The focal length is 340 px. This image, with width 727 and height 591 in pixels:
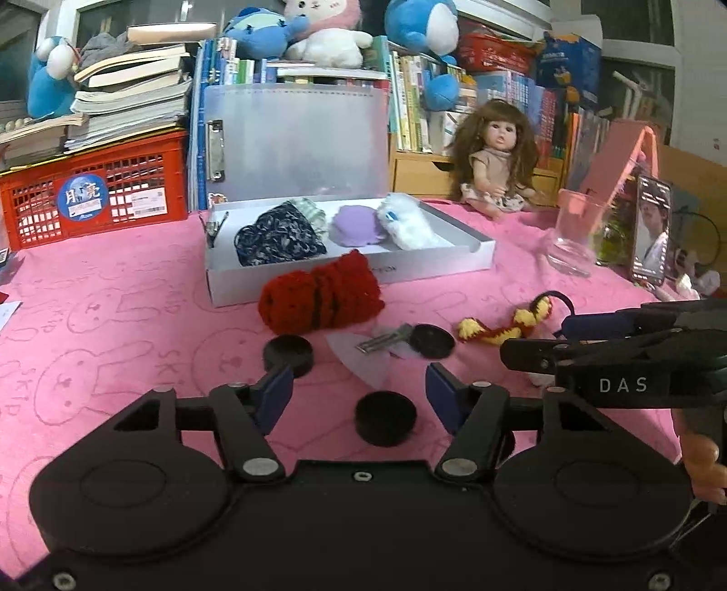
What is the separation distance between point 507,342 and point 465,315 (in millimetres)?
104

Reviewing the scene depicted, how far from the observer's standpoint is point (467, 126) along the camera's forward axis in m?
0.590

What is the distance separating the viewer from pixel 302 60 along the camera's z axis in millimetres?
523

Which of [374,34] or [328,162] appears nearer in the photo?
[328,162]

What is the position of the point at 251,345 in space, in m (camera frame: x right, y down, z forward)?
(-0.079, 0.041, 0.230)

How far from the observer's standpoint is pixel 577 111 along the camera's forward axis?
0.668 meters

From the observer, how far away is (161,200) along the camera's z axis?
0.458m

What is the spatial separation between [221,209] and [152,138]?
0.166m

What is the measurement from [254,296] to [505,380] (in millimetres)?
208

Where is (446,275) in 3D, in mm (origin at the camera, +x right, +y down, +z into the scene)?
(88, -12, 347)

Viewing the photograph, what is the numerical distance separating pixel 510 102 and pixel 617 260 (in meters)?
0.459

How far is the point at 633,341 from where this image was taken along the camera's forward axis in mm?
116

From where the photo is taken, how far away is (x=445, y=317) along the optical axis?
0.915 feet

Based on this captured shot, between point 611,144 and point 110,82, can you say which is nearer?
point 110,82

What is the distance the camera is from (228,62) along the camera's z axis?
0.422m

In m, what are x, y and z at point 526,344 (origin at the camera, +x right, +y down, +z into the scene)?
(0.089, 0.031, 0.167)

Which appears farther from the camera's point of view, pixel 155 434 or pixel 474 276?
pixel 474 276

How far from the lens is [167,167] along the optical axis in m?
0.439

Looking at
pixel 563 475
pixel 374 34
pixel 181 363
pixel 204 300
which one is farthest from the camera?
pixel 374 34

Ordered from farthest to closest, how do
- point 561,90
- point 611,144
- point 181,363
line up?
point 561,90 → point 611,144 → point 181,363

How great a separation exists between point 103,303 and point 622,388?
380 millimetres

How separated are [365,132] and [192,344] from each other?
47.5 centimetres

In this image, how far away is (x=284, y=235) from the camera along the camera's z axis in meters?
0.327
